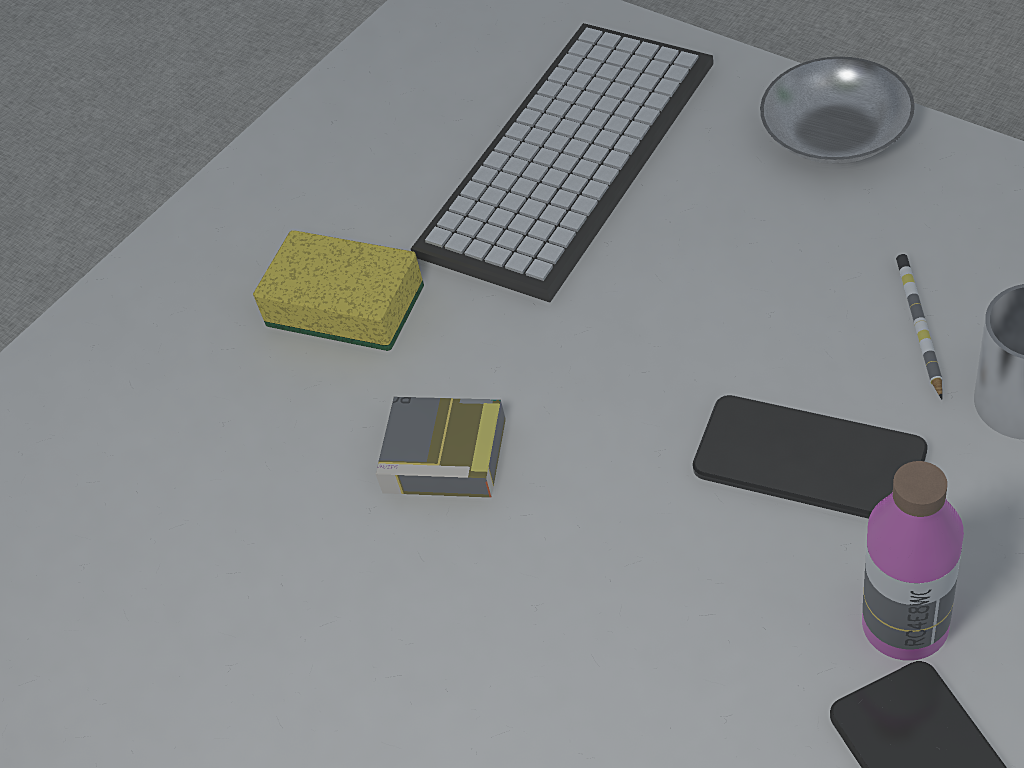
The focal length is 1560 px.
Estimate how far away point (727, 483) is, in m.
1.100
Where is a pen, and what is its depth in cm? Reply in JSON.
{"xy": [920, 323], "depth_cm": 115.8}
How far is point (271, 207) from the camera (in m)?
1.348
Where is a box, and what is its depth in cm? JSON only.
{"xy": [441, 447], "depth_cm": 112.8}
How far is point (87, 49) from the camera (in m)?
2.628
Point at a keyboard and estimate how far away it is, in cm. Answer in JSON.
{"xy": [563, 161], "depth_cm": 130.7}
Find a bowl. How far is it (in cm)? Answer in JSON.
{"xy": [837, 109], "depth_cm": 131.7}
